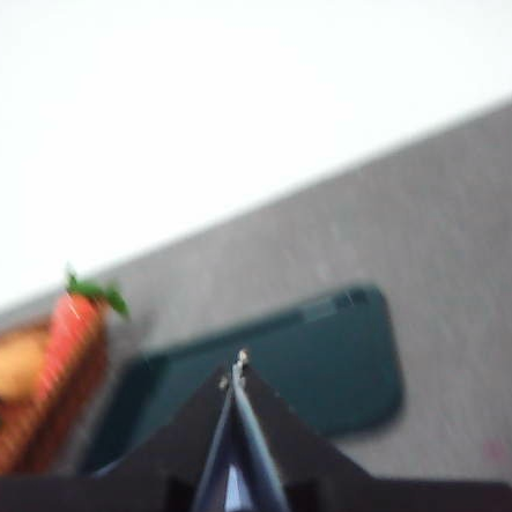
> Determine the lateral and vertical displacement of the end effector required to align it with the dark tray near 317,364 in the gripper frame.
6.5 cm to the right, 13.9 cm down
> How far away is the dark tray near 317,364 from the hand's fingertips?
approx. 29.1 cm
